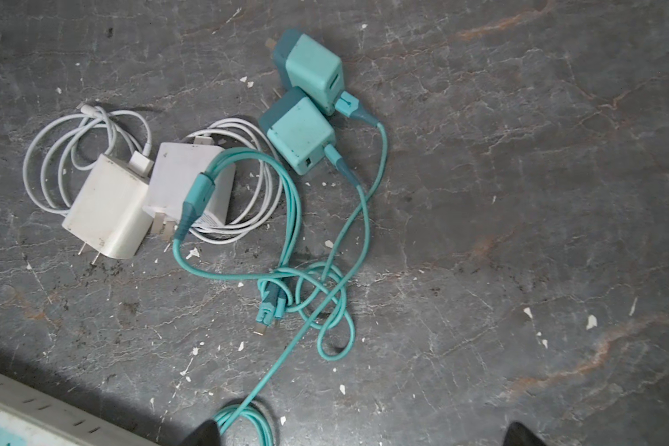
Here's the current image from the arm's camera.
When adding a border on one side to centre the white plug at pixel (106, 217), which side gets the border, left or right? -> left
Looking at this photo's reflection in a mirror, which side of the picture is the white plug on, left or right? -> right
